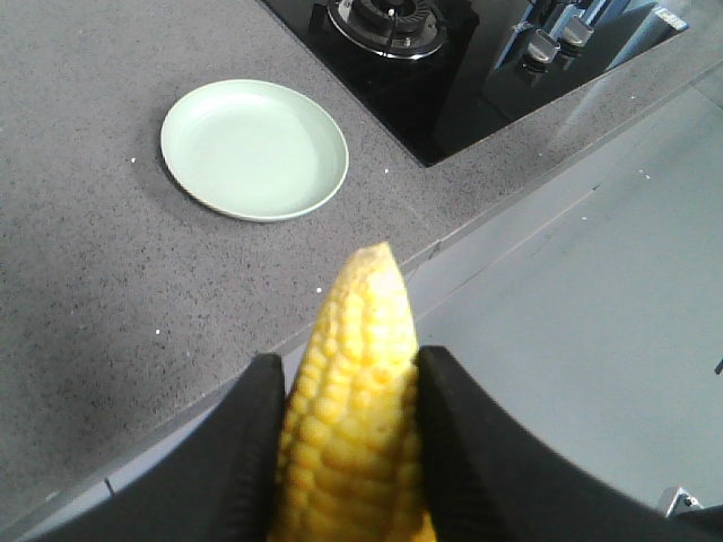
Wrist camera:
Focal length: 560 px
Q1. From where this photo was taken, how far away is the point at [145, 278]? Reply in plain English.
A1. It's about 20.0 inches away.

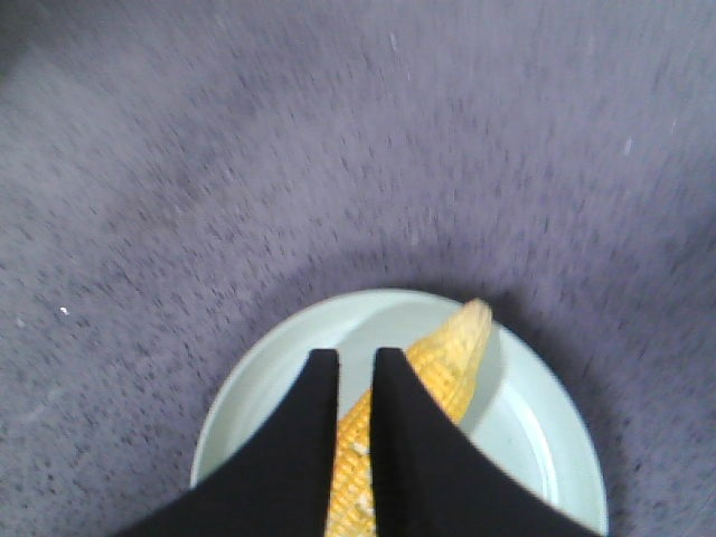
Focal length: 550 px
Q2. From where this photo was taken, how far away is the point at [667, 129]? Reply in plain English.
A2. It's about 12.6 inches away.

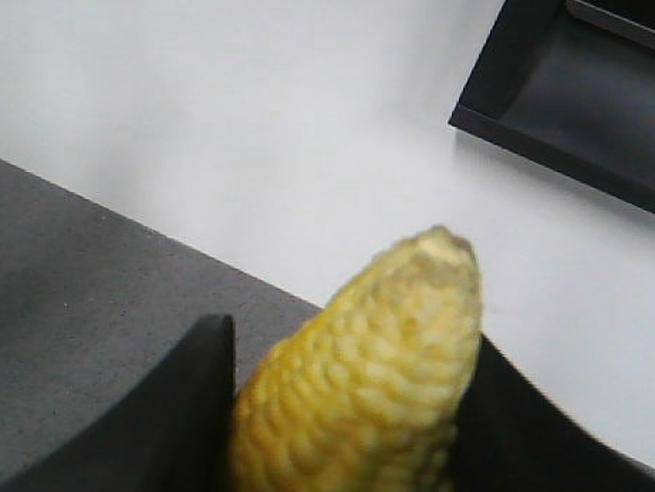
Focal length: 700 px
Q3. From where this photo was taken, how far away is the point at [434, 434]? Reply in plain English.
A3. It's about 3.6 inches away.

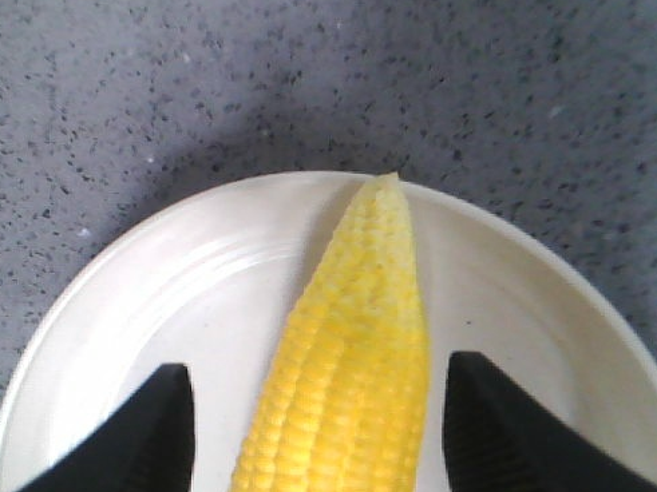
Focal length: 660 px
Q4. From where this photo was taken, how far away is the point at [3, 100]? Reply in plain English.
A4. It's about 8.9 inches away.

